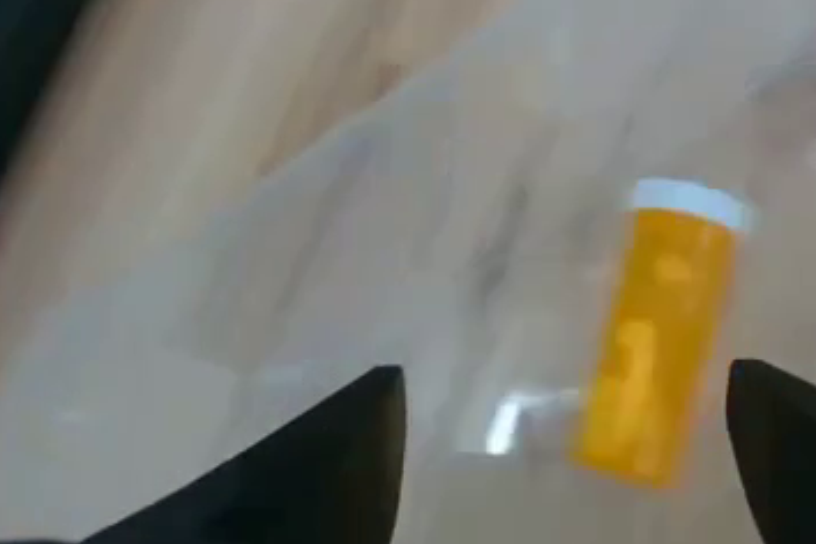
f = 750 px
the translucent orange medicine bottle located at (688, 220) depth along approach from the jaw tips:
2 in
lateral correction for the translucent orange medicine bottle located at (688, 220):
Right
